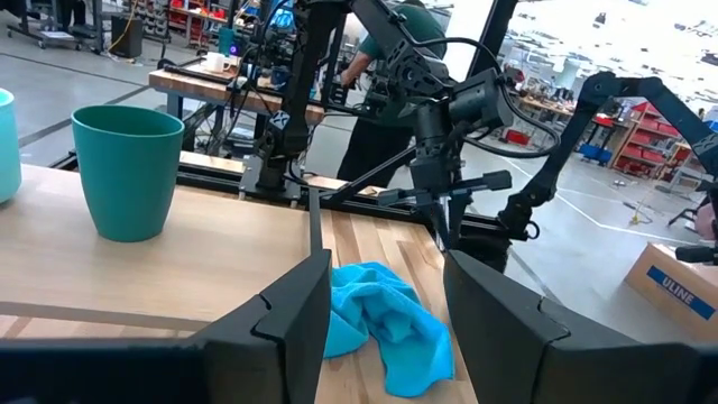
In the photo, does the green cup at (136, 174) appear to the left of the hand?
yes
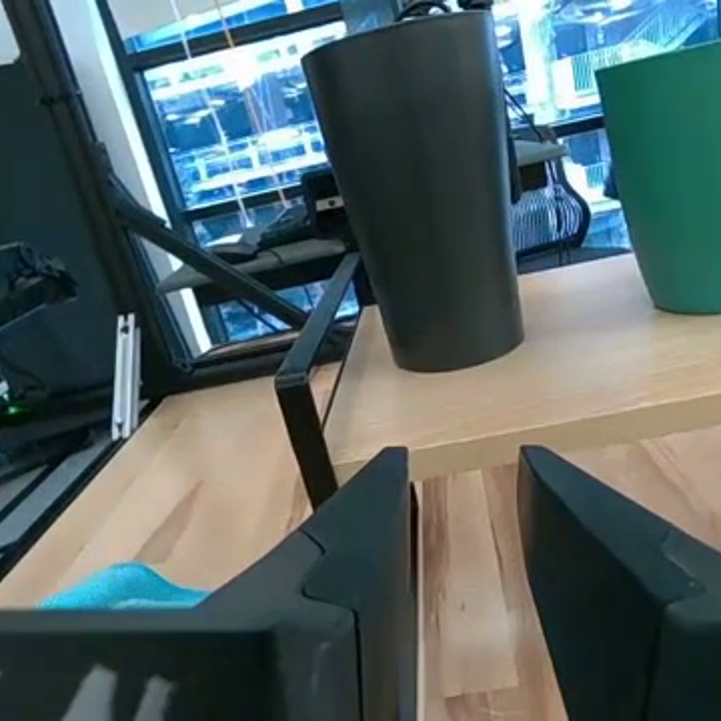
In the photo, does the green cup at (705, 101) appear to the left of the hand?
no
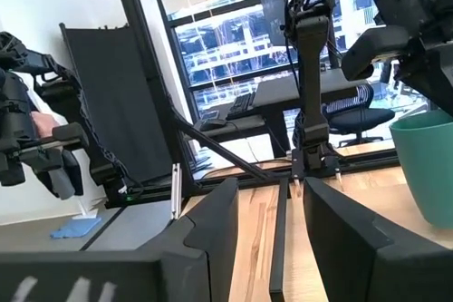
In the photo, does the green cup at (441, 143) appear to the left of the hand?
no
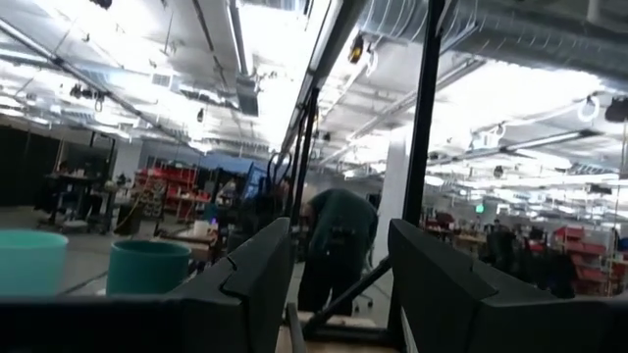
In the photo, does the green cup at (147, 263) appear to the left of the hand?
yes
